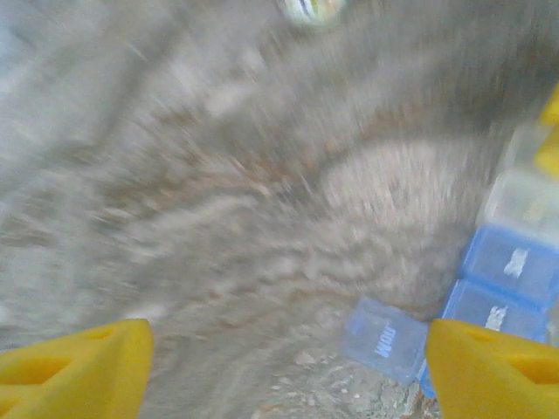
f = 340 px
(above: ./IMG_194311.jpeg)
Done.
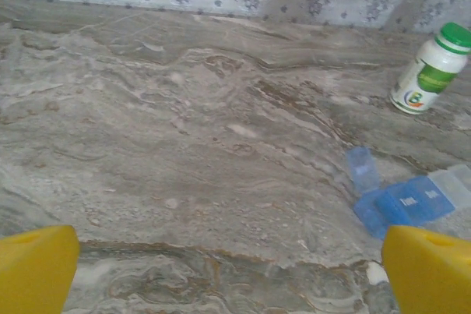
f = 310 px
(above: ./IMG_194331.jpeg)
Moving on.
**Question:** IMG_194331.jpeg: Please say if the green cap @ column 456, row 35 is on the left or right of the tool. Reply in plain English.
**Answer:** To center on the green cap @ column 456, row 35, the arm must translate right.

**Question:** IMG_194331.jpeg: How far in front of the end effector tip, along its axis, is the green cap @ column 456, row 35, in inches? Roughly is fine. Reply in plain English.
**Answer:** The along-axis distance from the fingertips to the green cap @ column 456, row 35 works out to 11 inches.

